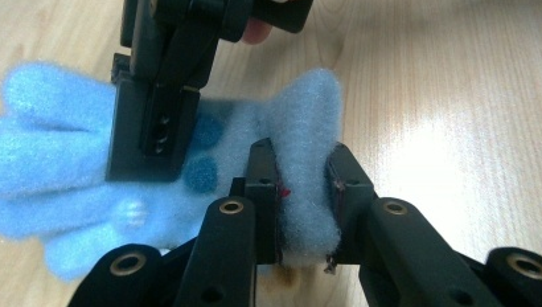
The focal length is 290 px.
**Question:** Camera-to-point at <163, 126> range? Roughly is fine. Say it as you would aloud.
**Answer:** Nine centimetres.

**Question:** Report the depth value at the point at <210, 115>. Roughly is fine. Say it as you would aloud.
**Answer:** Ten centimetres.

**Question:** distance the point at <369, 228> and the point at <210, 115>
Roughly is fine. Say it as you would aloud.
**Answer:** Six centimetres.

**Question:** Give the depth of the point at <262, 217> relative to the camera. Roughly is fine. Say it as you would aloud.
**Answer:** Seven centimetres.

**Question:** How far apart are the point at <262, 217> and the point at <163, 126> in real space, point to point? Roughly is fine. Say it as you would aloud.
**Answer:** Four centimetres.

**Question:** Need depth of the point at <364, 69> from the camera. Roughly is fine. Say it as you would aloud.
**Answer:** Sixteen centimetres.

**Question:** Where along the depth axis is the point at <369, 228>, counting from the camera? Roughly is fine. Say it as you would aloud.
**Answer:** Seven centimetres.

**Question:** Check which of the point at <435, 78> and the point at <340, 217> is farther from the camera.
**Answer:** The point at <435, 78>.

